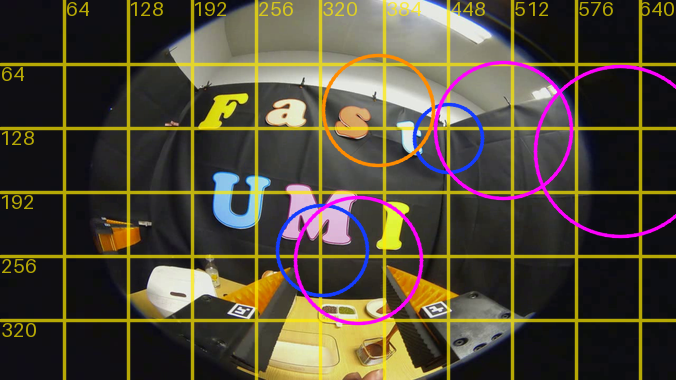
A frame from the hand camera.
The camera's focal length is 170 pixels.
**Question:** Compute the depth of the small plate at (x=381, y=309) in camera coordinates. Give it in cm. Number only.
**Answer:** 55.8

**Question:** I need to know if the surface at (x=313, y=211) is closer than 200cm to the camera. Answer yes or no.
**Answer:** yes

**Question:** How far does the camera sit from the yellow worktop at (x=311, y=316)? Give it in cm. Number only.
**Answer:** 49.0

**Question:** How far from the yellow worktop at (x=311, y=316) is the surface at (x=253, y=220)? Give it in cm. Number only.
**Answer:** 58.5

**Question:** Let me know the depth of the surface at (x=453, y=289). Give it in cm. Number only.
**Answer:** 66.9

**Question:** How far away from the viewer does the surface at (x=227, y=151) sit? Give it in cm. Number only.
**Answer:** 73.9

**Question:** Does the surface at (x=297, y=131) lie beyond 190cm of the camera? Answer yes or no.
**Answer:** no

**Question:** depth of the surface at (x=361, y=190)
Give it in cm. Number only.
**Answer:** 89.2

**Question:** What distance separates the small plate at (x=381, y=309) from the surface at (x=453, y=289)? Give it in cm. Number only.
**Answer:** 52.1

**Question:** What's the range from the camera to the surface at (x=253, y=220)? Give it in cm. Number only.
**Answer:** 77.3

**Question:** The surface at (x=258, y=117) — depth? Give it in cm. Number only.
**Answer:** 80.4

